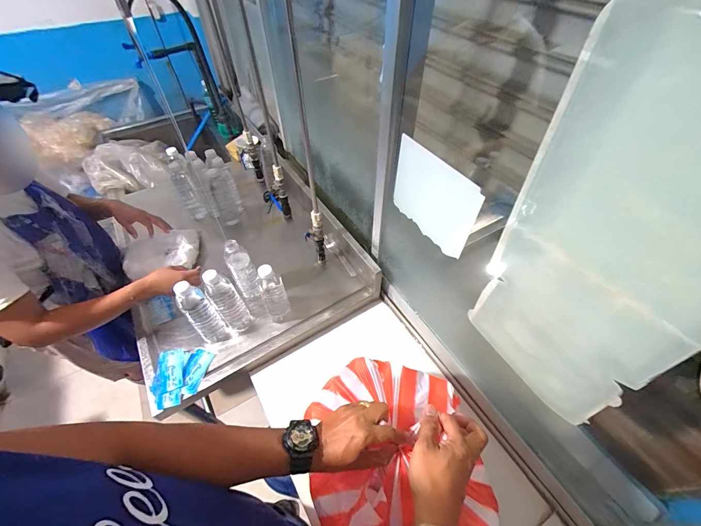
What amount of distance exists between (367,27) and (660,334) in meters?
0.936

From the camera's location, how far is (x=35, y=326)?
647mm

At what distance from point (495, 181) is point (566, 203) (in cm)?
40.9

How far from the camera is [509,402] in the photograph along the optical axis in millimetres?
805

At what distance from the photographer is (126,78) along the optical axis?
4.360 ft

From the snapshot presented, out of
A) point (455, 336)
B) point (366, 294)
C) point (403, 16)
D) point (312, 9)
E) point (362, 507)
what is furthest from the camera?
point (312, 9)

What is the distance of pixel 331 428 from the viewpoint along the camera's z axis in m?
0.456

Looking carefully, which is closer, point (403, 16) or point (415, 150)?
point (403, 16)

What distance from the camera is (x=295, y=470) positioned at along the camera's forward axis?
42.9cm

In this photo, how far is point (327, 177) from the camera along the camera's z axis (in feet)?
3.421

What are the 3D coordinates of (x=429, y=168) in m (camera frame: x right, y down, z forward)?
(0.142, -0.169, 0.552)

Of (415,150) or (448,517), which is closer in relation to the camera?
(448,517)

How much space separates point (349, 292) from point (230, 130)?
3.229 feet

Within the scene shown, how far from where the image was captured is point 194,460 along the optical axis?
0.382m

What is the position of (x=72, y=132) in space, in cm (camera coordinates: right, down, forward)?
(-118.9, -55.8, 131.3)

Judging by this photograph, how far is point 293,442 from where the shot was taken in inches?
17.11

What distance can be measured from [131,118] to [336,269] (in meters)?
1.361

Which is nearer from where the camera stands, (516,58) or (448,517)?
(448,517)

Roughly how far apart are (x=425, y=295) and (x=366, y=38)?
782 millimetres

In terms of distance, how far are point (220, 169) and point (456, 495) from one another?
0.963 metres

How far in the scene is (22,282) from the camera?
657 mm

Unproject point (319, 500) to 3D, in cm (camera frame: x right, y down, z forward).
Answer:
(-4.6, 35.4, 45.7)

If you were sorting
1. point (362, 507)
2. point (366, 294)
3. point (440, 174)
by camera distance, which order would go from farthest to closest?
point (366, 294), point (440, 174), point (362, 507)
